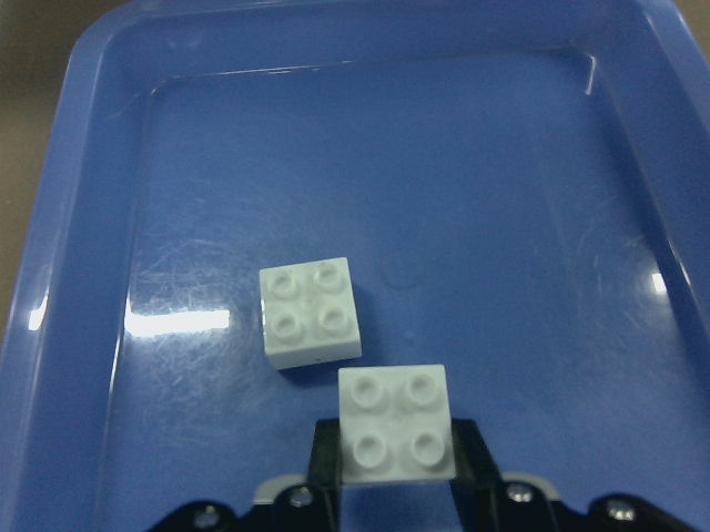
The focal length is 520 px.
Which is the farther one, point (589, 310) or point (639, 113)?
point (639, 113)

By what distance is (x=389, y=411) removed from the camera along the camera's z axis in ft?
0.490

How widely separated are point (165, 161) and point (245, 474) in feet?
0.460

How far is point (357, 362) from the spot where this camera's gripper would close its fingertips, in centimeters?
3.7

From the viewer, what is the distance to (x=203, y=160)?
23.2cm

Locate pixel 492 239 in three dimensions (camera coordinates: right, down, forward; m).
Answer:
(0.054, -0.011, 0.208)

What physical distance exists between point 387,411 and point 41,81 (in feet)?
0.796

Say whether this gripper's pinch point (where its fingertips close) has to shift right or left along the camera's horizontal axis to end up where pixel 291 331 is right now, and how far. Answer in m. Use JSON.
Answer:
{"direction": "left", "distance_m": 0.034}

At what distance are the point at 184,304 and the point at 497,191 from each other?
0.136m

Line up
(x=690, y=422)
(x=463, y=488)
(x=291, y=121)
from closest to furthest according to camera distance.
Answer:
(x=463, y=488) < (x=690, y=422) < (x=291, y=121)

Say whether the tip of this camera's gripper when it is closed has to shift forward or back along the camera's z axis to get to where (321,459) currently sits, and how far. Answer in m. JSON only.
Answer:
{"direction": "back", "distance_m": 0.027}

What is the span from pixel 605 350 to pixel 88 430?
0.183 m

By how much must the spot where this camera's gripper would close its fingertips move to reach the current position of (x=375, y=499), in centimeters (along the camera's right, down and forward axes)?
(-0.6, 1.8, 0.6)

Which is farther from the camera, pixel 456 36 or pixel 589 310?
pixel 456 36

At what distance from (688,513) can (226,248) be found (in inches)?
7.34

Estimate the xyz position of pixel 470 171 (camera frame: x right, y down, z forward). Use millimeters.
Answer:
(49, -41, 224)

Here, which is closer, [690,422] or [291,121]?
[690,422]

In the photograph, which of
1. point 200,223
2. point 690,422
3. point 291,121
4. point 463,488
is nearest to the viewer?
point 463,488

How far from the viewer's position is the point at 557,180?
221 mm

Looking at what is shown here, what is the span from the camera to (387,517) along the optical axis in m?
0.164

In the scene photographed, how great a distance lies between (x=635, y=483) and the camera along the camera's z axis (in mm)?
166

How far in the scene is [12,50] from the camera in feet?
0.888

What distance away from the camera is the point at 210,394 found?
0.603ft

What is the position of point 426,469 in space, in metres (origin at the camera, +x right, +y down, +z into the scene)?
(0.019, 0.056, 0.143)

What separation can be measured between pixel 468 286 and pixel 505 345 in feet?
0.086

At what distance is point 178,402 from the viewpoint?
183mm

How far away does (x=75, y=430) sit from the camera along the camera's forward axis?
170 mm
